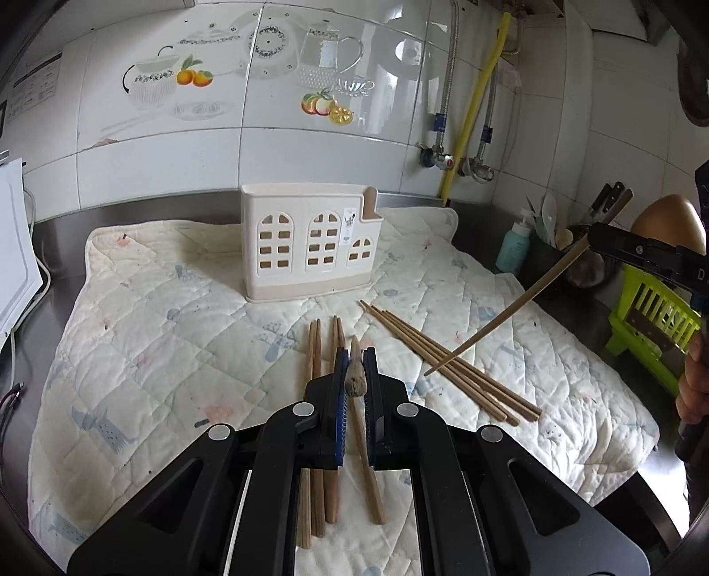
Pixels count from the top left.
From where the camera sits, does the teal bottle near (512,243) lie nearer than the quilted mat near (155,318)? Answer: no
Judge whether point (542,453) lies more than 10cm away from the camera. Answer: yes
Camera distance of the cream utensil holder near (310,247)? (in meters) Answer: 0.339m
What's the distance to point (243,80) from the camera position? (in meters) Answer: 0.326m
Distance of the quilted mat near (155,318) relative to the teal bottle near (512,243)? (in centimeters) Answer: 69.5cm
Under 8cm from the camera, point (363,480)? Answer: no
